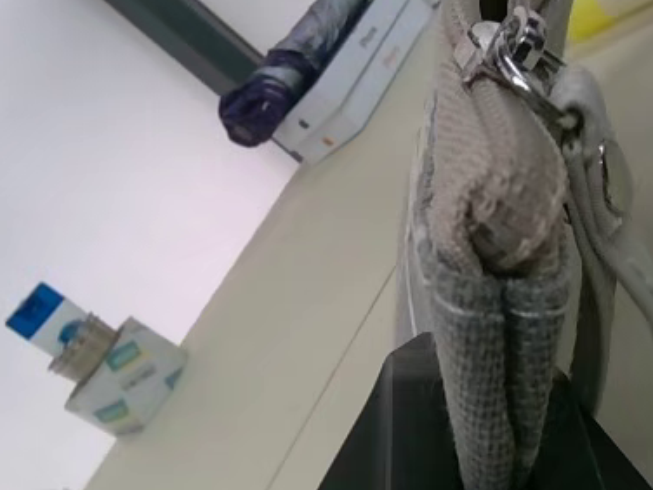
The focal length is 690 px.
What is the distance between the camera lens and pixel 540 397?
60 mm

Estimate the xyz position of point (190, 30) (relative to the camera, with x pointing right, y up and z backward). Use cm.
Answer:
(-18.5, 29.4, -99.3)

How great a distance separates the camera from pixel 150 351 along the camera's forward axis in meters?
0.58

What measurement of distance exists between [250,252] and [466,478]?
0.61m

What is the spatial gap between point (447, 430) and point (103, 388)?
54.2 cm

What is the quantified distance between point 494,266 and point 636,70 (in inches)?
9.01

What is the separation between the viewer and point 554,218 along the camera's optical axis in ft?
0.19

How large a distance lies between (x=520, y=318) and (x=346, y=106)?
0.56m

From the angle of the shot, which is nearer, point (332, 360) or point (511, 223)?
point (511, 223)

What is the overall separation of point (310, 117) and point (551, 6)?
533 millimetres

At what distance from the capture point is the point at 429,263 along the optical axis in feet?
0.20

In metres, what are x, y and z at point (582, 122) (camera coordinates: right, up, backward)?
(0.031, 0.015, -0.083)

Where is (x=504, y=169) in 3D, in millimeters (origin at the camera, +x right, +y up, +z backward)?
(16, 7, -60)

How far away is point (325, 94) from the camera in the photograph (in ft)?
1.97

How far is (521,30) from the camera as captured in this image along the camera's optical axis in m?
0.08

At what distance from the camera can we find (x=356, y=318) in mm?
343

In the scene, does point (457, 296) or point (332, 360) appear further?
point (332, 360)

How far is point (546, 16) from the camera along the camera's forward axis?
0.09 metres

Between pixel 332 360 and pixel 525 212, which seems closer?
pixel 525 212

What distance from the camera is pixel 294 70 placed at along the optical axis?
630 mm
